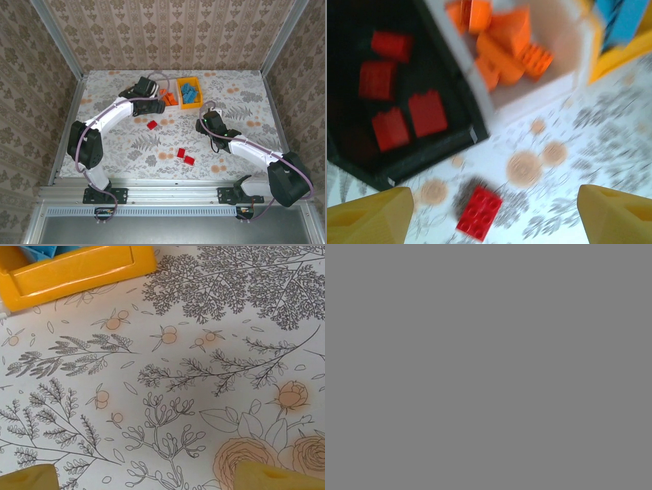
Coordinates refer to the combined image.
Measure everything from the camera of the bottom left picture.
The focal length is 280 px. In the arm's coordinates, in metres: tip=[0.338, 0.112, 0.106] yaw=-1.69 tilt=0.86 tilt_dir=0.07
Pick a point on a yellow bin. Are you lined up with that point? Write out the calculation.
Yellow bin: pixel (77, 262)
Spot straight below the gripper: (176, 480)
Error right in the picture ≈ -0.058 m
Error up in the picture ≈ 0.145 m
Picture right, in the arm's axes = (cos(yaw), sin(yaw)) = (cos(-1.69), sin(-1.69)) = (-0.119, -0.993)
Picture up, in the arm's axes = (-sin(yaw), cos(yaw)) = (0.993, -0.119)
Move = error right × picture right + error up × picture up = -0.058 × (-0.119, -0.993) + 0.145 × (0.993, -0.119) = (0.151, 0.040) m
Goal = tip + move = (0.338, 0.112) + (0.151, 0.040) = (0.489, 0.152) m
Length of the move = √(0.151² + 0.040²) = 0.156 m
Lined up (within 0.02 m)? 0.156 ≥ 0.02, so no
